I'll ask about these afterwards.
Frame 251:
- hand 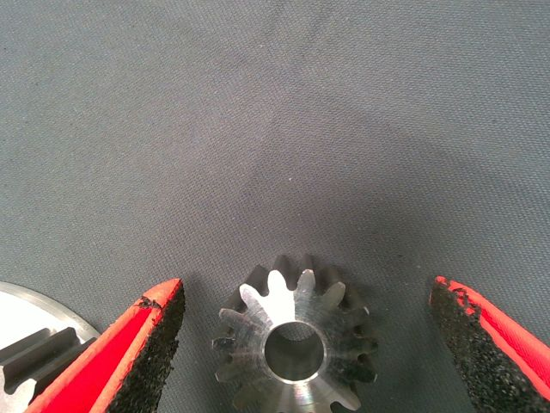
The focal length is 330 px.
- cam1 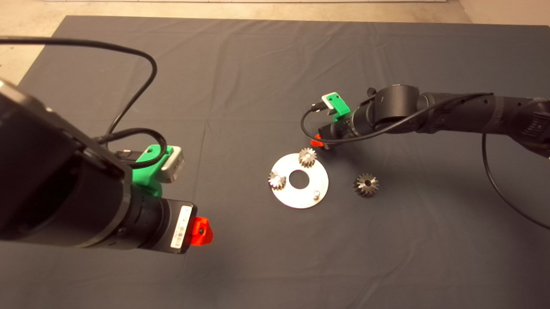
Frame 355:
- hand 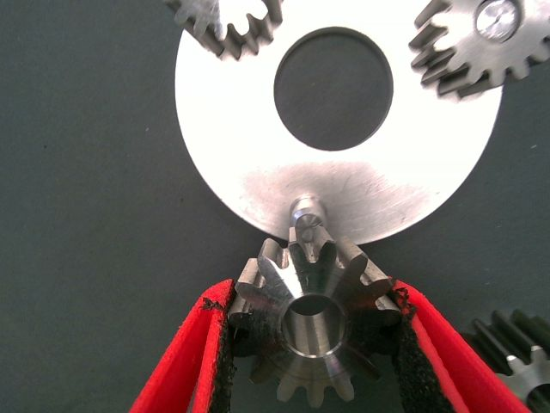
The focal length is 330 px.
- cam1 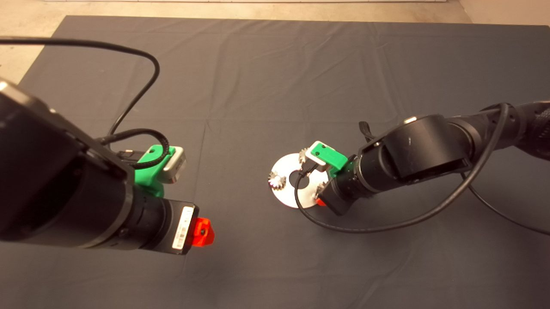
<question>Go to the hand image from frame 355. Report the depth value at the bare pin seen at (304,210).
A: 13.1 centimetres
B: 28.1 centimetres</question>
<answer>A</answer>
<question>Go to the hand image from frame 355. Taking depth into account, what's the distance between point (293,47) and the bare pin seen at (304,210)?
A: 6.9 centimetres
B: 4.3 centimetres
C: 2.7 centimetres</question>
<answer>A</answer>
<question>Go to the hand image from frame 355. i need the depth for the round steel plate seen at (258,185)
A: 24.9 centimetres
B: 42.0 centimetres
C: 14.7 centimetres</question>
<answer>C</answer>
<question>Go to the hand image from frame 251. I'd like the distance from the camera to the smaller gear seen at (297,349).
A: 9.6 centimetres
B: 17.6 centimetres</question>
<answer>A</answer>
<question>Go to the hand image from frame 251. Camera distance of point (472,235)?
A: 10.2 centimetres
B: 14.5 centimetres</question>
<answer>A</answer>
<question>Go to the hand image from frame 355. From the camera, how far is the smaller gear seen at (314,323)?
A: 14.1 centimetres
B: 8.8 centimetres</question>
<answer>B</answer>
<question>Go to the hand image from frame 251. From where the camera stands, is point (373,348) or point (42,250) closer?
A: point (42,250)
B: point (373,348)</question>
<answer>B</answer>
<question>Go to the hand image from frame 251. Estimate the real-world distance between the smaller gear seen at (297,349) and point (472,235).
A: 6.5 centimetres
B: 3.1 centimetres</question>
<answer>A</answer>
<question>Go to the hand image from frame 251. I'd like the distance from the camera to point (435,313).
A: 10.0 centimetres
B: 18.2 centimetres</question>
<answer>A</answer>
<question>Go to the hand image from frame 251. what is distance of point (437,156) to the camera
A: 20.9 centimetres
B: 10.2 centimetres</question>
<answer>B</answer>
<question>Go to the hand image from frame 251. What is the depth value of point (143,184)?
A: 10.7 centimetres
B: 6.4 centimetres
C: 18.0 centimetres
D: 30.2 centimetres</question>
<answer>A</answer>
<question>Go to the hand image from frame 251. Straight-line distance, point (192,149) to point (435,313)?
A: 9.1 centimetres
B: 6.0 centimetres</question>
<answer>A</answer>
